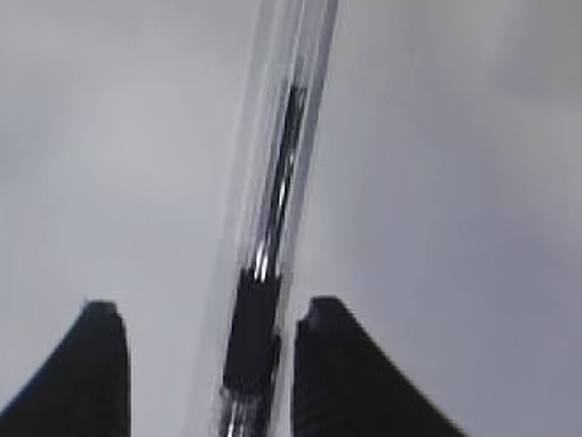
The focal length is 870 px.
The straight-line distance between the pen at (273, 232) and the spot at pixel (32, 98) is 6.9 centimetres.
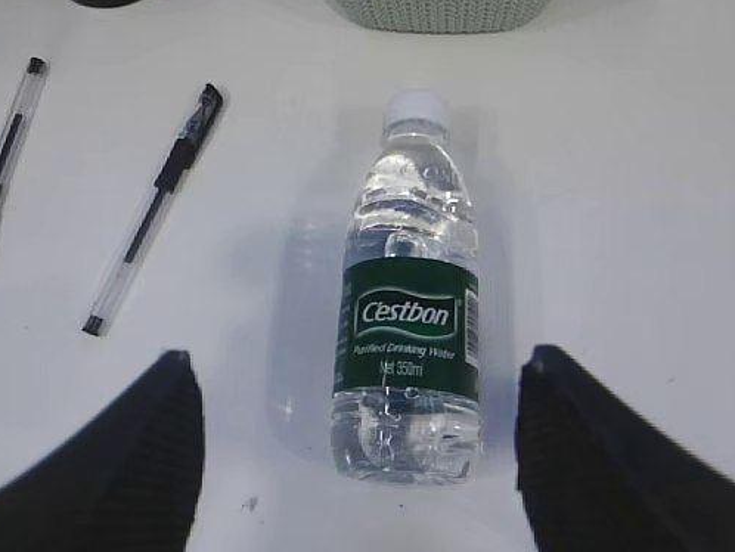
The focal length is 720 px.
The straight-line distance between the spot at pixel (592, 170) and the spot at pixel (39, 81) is 31.9 centimetres.
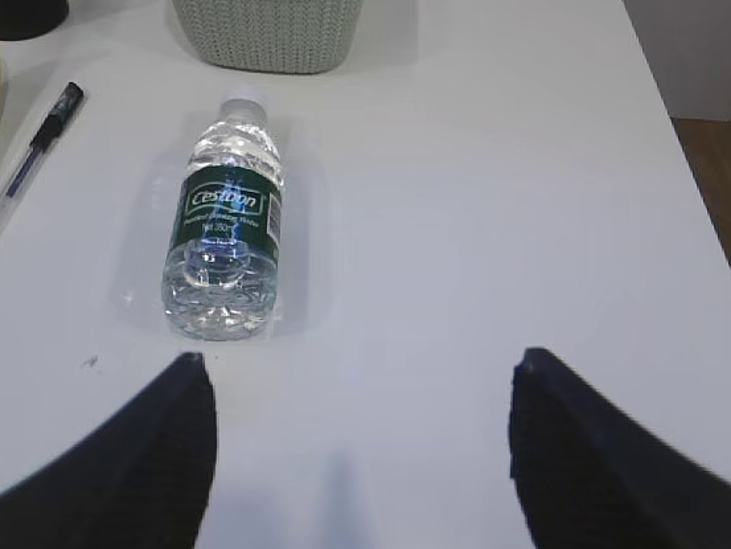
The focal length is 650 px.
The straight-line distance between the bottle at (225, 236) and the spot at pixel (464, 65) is 29.3 centimetres.
